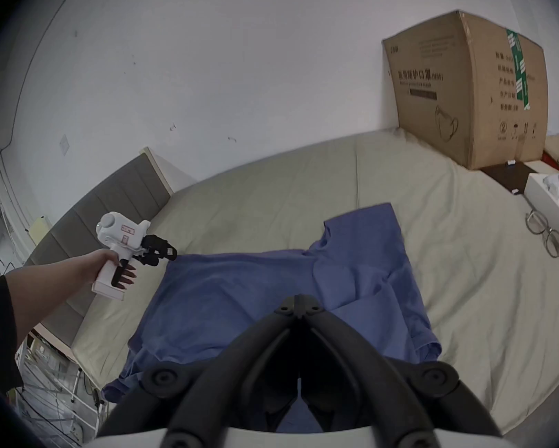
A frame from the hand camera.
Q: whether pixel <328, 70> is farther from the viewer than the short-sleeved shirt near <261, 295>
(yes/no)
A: yes
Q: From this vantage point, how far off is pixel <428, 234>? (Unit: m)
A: 0.306 m
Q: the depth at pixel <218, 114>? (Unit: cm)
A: 94.0 cm
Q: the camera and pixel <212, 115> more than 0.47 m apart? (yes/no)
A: yes
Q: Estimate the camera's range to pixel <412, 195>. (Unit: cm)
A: 40.5 cm
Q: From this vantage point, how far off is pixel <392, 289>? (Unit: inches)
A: 10.2 in
